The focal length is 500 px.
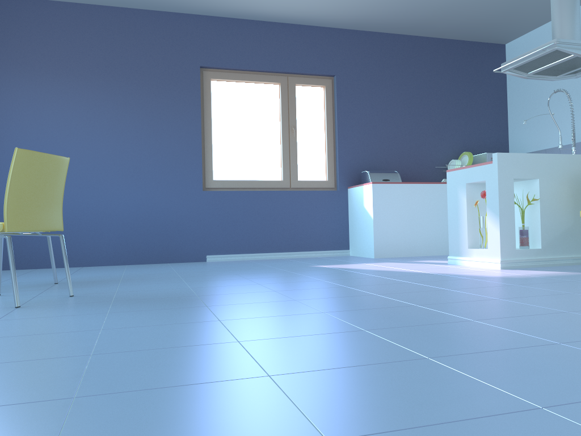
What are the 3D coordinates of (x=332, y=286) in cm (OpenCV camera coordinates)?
(22, 37, 269)

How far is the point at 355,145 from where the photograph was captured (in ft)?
18.2

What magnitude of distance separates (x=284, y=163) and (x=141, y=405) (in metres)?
4.54

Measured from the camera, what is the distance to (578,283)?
8.43 ft

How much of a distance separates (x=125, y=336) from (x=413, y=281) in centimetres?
177

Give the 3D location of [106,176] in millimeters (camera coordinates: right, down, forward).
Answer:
(-1757, -393, 4803)

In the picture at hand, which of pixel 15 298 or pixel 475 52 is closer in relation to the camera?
pixel 15 298

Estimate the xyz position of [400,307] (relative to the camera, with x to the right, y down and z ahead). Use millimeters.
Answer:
(423, 345, 1930)

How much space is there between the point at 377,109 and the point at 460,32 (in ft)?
4.36

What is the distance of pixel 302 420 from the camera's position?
0.83m

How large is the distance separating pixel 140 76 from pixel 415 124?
3043mm

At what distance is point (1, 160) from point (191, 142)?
171 centimetres

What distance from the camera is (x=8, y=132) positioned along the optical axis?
15.0 ft

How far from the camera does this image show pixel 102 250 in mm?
4775

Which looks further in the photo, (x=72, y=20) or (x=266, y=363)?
(x=72, y=20)

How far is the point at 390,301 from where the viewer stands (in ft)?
6.88

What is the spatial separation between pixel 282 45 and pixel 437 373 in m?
4.80

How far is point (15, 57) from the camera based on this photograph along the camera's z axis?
15.1ft

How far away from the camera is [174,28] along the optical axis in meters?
5.02

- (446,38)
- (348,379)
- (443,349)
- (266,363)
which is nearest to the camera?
(348,379)

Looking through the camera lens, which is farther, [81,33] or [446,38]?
[446,38]

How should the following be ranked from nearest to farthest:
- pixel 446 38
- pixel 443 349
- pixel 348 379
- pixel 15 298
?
pixel 348 379
pixel 443 349
pixel 15 298
pixel 446 38

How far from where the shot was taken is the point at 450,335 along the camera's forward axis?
1.44 m
